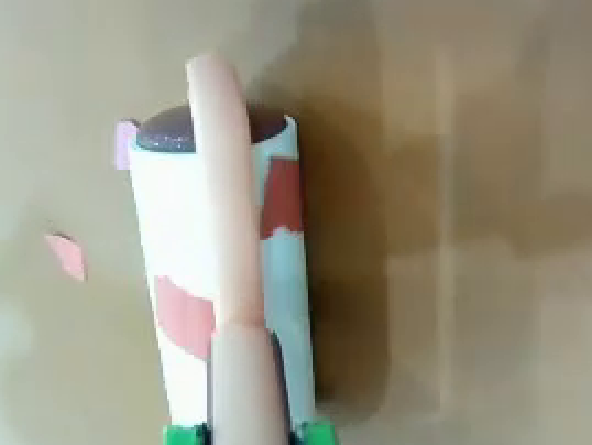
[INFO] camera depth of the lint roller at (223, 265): 6in
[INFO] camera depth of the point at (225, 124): 6in
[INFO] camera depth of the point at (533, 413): 7in
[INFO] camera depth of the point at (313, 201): 9in
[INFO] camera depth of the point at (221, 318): 7in
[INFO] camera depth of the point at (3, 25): 12in
